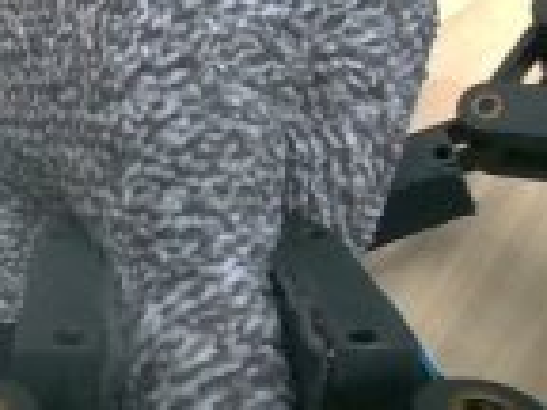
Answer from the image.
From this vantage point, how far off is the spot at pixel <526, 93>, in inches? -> 5.9 in
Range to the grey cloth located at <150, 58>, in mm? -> 80 mm
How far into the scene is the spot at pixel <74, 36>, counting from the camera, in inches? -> 3.2 in
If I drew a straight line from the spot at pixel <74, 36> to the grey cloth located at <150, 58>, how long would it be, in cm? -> 0.9 cm
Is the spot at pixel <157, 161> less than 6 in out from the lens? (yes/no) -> yes
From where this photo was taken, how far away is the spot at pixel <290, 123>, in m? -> 0.088 m
